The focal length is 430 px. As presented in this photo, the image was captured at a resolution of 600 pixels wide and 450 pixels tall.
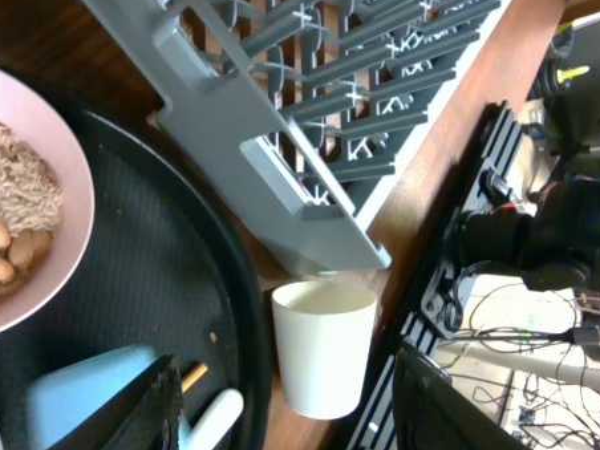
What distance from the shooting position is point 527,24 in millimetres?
614

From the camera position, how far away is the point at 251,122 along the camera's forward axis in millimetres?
223

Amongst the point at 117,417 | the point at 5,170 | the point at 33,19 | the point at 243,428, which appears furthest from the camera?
the point at 243,428

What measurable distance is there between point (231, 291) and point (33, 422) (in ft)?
0.461

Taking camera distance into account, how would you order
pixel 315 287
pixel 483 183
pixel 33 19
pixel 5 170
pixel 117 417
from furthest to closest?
1. pixel 483 183
2. pixel 315 287
3. pixel 33 19
4. pixel 5 170
5. pixel 117 417

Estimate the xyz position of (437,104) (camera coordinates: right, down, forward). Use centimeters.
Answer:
(13.3, -11.7, 42.0)

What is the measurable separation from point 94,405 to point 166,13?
0.619 ft

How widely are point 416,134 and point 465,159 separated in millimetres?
141

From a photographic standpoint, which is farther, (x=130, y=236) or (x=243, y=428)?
(x=243, y=428)

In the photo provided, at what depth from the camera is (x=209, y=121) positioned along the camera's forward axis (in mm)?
241

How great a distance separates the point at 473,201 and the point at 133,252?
1.153ft

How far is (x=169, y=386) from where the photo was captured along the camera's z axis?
0.278ft

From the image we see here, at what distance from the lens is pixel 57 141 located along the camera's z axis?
0.203 metres

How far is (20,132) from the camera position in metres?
0.206

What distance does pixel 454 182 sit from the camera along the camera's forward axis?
0.493 meters

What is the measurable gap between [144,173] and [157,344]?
0.358 ft

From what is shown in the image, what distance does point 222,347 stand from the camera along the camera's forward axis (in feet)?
0.995

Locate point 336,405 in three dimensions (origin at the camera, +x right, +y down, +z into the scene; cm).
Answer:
(2.5, 12.5, 29.9)

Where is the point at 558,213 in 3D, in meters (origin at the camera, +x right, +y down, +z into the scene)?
(0.215, -0.010, 0.362)

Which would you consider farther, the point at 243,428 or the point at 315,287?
the point at 315,287

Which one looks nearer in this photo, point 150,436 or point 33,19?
point 150,436

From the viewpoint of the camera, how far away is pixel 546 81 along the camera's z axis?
2317 millimetres

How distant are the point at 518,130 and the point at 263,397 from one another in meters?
0.456
